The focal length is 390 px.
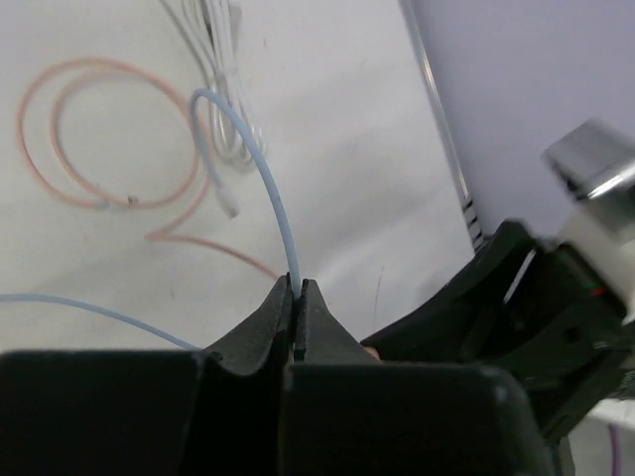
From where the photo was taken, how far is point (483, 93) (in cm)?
60.9

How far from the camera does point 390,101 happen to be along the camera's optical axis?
0.530 metres

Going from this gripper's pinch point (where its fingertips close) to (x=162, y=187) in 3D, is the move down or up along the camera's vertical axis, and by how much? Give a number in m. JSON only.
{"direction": "up", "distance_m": 0.062}

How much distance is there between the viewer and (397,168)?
52.9 centimetres

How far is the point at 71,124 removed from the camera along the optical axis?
28.9 centimetres

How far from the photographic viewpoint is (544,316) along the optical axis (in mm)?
194

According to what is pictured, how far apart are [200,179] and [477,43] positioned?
1.598ft

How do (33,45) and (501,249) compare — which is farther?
(33,45)

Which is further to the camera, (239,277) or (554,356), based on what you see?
(239,277)

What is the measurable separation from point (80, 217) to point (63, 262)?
35mm

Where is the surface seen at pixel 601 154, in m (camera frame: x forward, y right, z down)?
(0.156, 0.116, -0.035)

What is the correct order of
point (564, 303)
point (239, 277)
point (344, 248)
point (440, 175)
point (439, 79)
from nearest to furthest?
point (564, 303), point (239, 277), point (344, 248), point (440, 175), point (439, 79)

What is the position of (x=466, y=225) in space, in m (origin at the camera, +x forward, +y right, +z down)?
(0.660, 0.257, -0.025)

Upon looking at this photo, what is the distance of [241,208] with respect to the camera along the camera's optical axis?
375mm

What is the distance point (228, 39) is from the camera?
33.5 centimetres

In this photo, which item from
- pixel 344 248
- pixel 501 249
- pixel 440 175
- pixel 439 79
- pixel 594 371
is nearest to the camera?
pixel 594 371

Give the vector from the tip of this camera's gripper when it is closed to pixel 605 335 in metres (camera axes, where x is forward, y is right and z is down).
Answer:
(0.000, 0.119, 0.019)

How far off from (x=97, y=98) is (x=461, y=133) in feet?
1.831

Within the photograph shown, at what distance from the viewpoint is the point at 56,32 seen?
286 mm

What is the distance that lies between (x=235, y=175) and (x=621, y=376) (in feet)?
1.046

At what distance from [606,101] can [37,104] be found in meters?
0.631

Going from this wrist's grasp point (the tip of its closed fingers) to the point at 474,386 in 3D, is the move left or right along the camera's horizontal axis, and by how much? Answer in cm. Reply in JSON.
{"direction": "right", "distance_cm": 1.9}

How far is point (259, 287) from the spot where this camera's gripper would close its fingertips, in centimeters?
23.9

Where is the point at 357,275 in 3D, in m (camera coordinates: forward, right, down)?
(0.468, 0.050, 0.042)

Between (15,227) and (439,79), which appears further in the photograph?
(439,79)

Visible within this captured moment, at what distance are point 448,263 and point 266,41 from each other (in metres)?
0.400

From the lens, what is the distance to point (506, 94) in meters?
0.586
